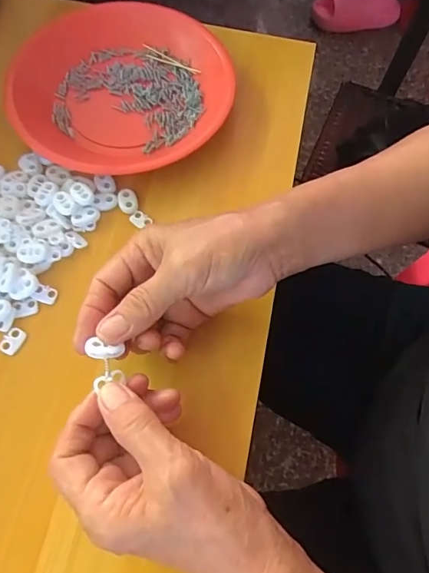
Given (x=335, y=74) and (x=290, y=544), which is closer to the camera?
(x=290, y=544)

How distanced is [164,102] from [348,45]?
980 millimetres

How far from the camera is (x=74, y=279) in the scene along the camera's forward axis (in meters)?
0.357

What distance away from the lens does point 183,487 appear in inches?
8.58

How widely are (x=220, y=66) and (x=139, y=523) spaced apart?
0.361 metres

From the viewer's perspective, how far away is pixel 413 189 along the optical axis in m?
0.312

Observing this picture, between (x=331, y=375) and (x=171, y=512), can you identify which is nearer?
(x=171, y=512)

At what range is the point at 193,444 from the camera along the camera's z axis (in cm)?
29.7

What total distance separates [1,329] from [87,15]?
0.999 ft

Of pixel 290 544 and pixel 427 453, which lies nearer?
pixel 290 544

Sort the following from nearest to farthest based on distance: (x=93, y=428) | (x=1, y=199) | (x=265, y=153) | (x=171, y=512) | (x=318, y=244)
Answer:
1. (x=171, y=512)
2. (x=93, y=428)
3. (x=318, y=244)
4. (x=1, y=199)
5. (x=265, y=153)

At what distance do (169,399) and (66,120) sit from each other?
272 mm

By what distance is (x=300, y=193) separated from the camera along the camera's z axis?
0.291 m

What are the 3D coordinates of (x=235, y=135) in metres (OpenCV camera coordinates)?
(0.019, -0.136, 0.394)

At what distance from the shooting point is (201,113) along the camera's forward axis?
391 mm

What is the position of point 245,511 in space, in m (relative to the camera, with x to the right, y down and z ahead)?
(0.016, 0.113, 0.228)

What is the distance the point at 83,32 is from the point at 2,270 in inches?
9.87

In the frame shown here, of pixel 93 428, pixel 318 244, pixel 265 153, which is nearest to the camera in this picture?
pixel 93 428

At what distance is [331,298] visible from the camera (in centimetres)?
43.6

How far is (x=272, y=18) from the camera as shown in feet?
4.095

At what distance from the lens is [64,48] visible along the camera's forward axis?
414mm

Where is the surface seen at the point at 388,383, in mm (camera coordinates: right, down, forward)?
(156, 87, 397)

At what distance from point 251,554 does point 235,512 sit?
2.0 centimetres
